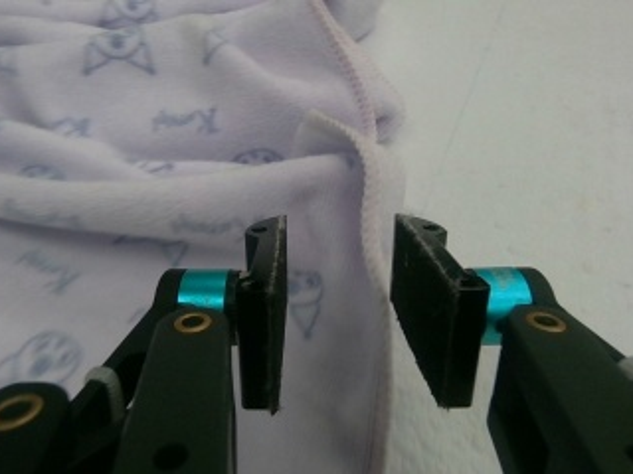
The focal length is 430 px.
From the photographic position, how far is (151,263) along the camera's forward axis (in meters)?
0.141

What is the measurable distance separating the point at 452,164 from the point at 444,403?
4.92 inches

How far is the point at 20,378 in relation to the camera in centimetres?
12.4

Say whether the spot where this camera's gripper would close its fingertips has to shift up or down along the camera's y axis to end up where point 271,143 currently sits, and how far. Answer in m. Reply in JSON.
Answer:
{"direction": "up", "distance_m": 0.044}

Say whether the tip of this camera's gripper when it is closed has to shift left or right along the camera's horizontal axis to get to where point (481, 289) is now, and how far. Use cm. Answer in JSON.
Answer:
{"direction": "right", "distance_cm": 2.4}

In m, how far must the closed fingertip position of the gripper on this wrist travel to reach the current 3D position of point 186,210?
0.051

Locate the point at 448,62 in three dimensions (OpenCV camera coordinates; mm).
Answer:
(70, -93, 232)

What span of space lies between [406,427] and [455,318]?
0.195 feet

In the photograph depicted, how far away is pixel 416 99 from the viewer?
21.2 centimetres

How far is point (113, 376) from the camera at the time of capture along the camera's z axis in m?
0.064

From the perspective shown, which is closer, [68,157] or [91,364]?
[91,364]

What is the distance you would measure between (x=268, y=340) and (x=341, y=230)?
0.186 ft

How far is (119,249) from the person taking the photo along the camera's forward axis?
0.478 ft

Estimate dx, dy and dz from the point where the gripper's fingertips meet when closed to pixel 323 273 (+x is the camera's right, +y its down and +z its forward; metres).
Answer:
(-0.001, 0.002, 0.011)

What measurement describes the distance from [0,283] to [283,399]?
0.106 meters

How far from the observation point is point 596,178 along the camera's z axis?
7.02 inches

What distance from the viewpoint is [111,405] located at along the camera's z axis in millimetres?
63

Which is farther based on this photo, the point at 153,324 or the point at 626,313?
the point at 626,313

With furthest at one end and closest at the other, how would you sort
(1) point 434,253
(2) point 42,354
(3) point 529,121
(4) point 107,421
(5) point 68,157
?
(3) point 529,121 > (5) point 68,157 > (2) point 42,354 > (1) point 434,253 > (4) point 107,421

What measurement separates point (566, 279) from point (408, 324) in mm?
86

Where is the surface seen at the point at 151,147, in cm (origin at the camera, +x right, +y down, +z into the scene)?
(-6.5, -3.6, 16.6)

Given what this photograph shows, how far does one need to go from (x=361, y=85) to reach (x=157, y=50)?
0.270 feet

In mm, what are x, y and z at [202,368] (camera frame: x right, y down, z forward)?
(-16, 18, 59)

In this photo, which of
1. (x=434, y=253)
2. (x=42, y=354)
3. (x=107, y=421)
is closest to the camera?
(x=107, y=421)

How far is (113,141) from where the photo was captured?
0.167 meters

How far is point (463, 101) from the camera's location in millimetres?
210
